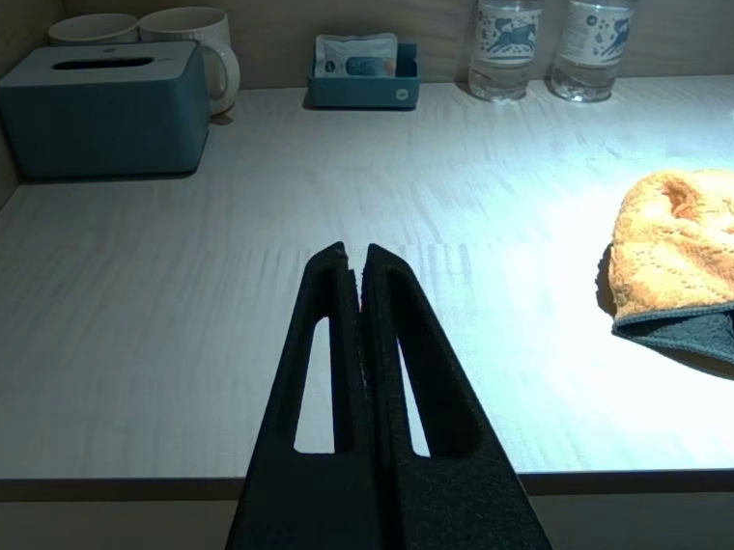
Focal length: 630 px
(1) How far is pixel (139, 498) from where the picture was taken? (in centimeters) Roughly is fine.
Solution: 31 centimeters
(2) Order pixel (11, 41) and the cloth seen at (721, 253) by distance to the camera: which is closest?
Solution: the cloth seen at (721, 253)
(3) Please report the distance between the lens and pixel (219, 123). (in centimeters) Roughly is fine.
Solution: 64 centimeters
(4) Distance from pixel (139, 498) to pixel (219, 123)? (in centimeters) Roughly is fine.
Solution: 43 centimeters
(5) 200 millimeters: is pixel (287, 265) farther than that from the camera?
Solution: yes
